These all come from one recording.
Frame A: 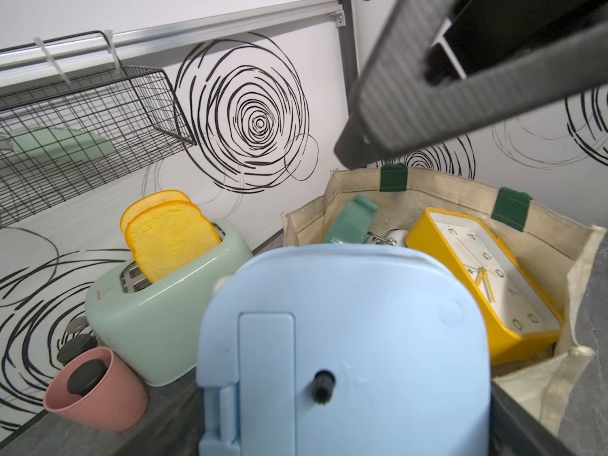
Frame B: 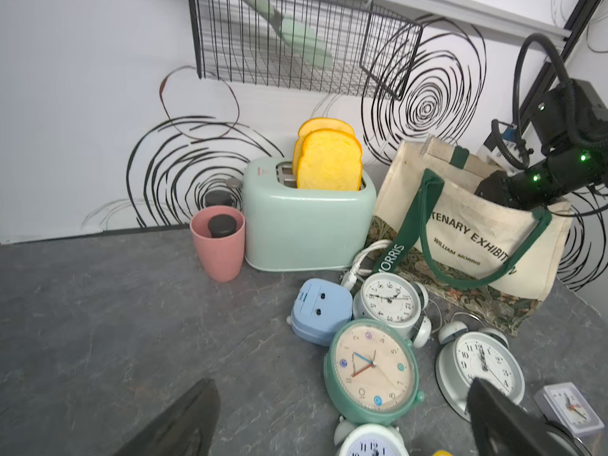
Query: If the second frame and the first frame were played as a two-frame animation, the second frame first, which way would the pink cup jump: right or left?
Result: left
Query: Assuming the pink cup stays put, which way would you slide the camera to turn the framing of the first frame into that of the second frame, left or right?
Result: left
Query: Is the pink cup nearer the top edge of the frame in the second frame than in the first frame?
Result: yes
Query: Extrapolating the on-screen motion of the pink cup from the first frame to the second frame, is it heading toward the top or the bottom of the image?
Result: the top
